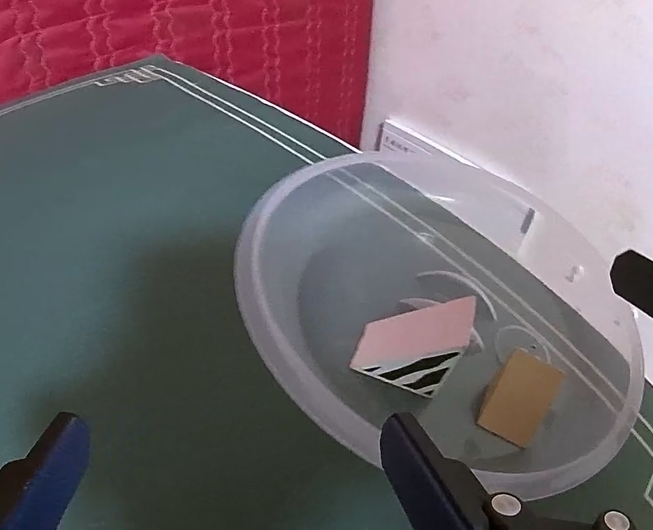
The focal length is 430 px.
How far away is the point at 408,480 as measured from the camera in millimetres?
92

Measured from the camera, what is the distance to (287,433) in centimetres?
16.7

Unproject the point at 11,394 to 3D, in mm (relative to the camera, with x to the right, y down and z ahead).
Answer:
(-143, 59, 152)

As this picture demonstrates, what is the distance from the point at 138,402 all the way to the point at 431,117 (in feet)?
2.84

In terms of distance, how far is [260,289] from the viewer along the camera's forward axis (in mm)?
179

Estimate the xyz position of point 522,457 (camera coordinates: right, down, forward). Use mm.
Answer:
(96, 85, 172)

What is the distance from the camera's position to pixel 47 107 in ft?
1.29

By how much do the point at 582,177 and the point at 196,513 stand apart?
2.578 ft

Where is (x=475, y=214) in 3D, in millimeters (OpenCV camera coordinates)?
(109, -37, 299)

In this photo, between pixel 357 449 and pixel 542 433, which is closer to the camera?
pixel 357 449

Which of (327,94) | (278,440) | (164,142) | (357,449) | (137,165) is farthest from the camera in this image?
(327,94)

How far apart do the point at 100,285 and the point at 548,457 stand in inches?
9.74

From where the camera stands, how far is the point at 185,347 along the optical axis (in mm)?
191

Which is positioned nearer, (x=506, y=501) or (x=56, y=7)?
(x=506, y=501)

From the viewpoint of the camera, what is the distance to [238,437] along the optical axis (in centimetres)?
16.2

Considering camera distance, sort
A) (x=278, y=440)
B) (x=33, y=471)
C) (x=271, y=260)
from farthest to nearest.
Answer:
(x=271, y=260) > (x=278, y=440) > (x=33, y=471)

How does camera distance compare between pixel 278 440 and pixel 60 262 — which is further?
pixel 60 262

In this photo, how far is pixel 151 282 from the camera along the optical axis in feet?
0.71

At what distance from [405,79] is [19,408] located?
92.8cm

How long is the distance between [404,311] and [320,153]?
0.569 feet

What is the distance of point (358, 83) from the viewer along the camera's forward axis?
91.9 centimetres

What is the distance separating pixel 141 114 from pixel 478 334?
35.9 centimetres

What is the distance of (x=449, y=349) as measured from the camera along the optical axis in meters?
0.17
